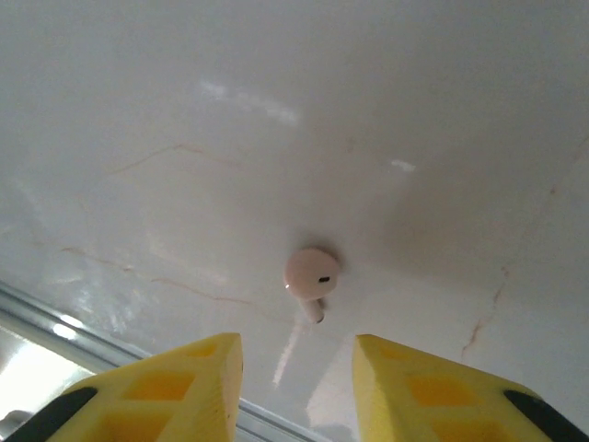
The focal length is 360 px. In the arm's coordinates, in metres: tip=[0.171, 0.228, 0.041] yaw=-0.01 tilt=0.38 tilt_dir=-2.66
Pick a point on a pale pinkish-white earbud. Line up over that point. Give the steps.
Pale pinkish-white earbud: pixel (311, 271)
Going straight down, the gripper lands at: (321, 289)
Gap right in the image ≈ -0.004 m
Gap up in the image ≈ 0.005 m
Image right, in the arm's axes = (cos(yaw), sin(yaw)) = (cos(-0.01), sin(-0.01)) = (1.000, -0.010)
Image up, in the arm's axes = (-sin(yaw), cos(yaw)) = (0.010, 1.000)
Move = gap right · image right + gap up · image up = -0.004 · (1.000, -0.010) + 0.005 · (0.010, 1.000) = (-0.004, 0.005) m
New position = tip + move = (0.171, 0.228) + (-0.004, 0.005) = (0.167, 0.233) m
Distance to move = √((-0.004)² + 0.005²) = 0.006 m
Lined up before moving (within 0.02 m)? 0.006 < 0.02, so yes
